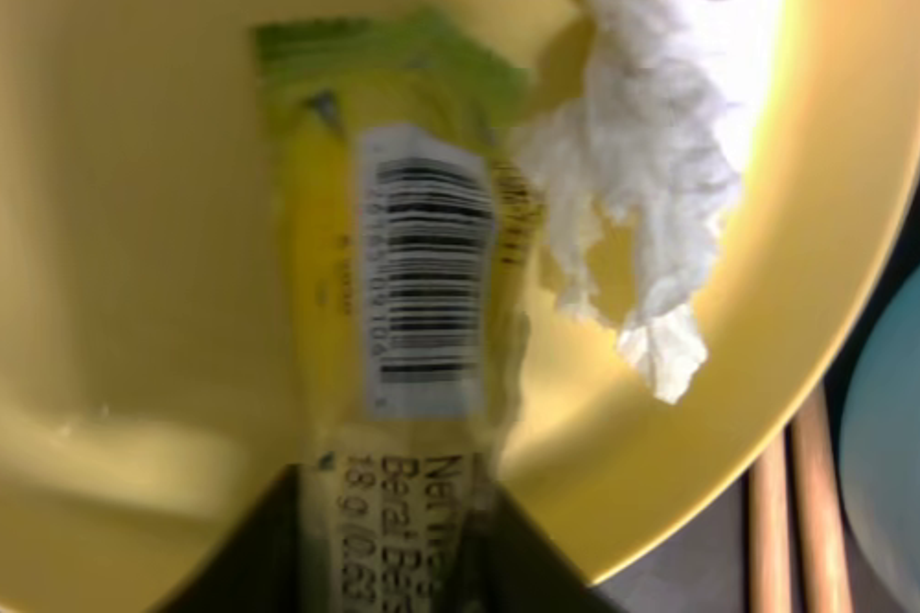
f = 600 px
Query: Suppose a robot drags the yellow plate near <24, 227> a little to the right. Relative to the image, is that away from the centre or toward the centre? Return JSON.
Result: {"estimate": "toward the centre"}
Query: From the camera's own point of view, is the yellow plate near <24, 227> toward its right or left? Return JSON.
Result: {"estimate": "left"}
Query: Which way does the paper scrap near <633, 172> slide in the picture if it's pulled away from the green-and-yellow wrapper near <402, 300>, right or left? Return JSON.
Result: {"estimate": "right"}
